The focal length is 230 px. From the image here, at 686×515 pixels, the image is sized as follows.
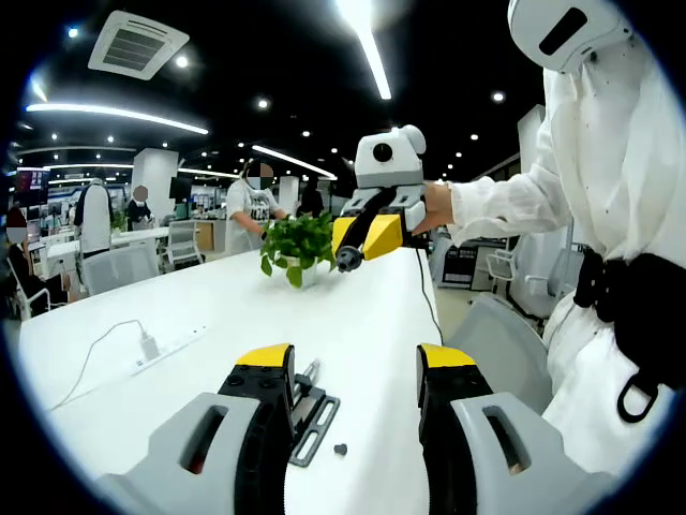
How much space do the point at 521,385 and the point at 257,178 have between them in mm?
1957

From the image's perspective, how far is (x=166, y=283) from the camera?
28.96 inches

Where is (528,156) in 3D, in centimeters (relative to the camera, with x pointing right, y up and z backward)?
(231.6, 123.5, -209.4)

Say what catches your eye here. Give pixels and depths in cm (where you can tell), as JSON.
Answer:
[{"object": "potted plant", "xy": [297, 245], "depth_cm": 81.7}, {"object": "stopper", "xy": [340, 449]}]

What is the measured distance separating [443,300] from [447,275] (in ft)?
1.83

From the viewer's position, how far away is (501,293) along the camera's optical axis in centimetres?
231.1

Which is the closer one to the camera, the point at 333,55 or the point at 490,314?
the point at 490,314

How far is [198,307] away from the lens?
1.980 ft

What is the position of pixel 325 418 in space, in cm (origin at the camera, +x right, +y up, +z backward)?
(-4.1, -26.4, -28.4)

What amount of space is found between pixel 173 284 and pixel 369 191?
0.94 meters

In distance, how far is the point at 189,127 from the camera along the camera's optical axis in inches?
117.94

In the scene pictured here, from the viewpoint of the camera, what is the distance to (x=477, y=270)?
108.02 inches

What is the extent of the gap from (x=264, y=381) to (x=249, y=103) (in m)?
4.26

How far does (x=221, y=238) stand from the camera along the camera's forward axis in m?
4.40

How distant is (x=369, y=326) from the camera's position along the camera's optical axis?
608mm

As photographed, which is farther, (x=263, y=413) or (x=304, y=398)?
(x=304, y=398)

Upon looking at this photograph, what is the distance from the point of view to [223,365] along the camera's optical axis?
14.75 inches

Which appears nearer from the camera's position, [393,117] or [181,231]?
[181,231]
